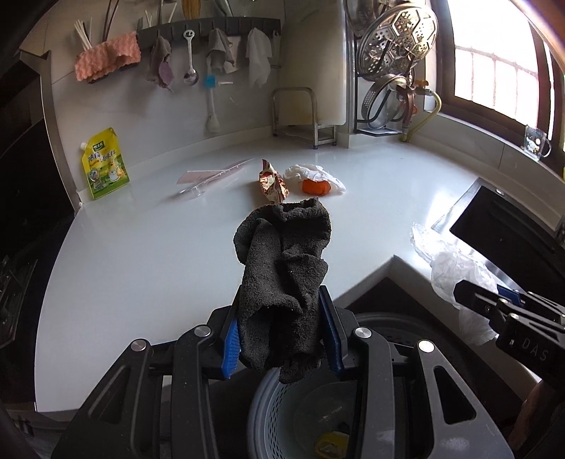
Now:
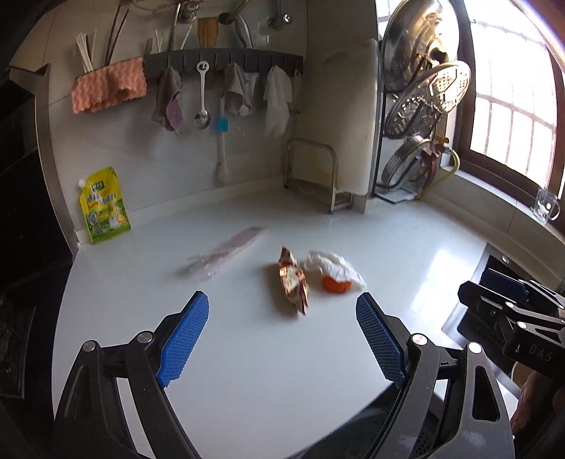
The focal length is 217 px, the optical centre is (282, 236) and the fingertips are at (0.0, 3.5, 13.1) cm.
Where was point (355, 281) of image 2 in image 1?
[334, 183]
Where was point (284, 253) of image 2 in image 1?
[265, 166]
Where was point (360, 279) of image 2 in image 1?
[339, 183]
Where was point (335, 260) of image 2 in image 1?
[313, 168]
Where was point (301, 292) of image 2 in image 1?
[278, 188]
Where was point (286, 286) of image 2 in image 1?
[264, 187]
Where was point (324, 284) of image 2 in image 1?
[303, 188]
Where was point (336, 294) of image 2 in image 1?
[315, 195]
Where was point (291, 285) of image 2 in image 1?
[269, 185]
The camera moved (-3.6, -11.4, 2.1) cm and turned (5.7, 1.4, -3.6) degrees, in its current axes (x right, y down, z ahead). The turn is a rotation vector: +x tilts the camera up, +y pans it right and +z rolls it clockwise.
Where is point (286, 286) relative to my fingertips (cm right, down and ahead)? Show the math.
Same point in image 1: (264, 187)
Lens distortion: small
Without the rotation = (264, 187) rotated by (-5.7, -1.4, 3.6) degrees = (261, 208)
Shift in y = 208 - 286 = -78 px
Pixels from centre = 208 - 236 = -28 px
Depth = (focal length · move down - pixels from centre · move ahead) / shift = (217 · (-11.4) - (-28) · 2.1) / (-78) = (-2473.8 - (-58.8)) / (-78) = -2415 / (-78) = 31.0 cm
Right of the camera ≈ 0.5 cm
Down from the camera ≈ 7.3 cm
Offset = (right, down, depth) - fingertips = (0.5, 7.3, 31.0) - (0.0, 3.5, 13.1) = (0.5, 3.8, 17.9) cm
Between the fingers? no
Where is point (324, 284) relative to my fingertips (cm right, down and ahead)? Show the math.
Same point in image 1: (303, 188)
Lens distortion: small
Without the rotation = (303, 188) rotated by (-5.7, -1.4, 3.6) degrees = (300, 212)
Shift in y = 212 - 284 = -72 px
Pixels from centre = 212 - 236 = -24 px
Depth = (focal length · move down - pixels from centre · move ahead) / shift = (217 · (-11.4) - (-24) · 2.1) / (-72) = (-2473.8 - (-50.4)) / (-72) = -2423.4 / (-72) = 33.7 cm
Right of the camera ≈ 6.7 cm
Down from the camera ≈ 7.6 cm
Offset = (right, down, depth) - fingertips = (6.7, 7.6, 33.7) - (0.0, 3.5, 13.1) = (6.7, 4.1, 20.6) cm
Between the fingers? no
